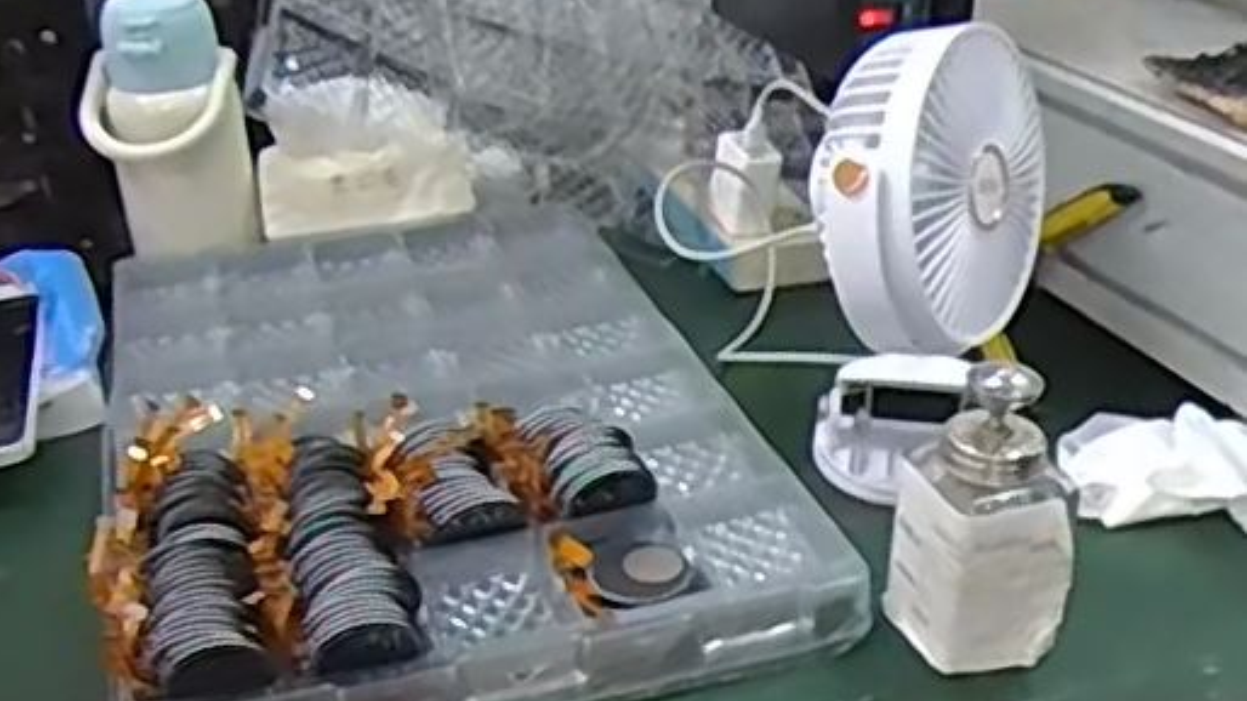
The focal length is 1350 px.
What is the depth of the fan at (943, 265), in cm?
65.6
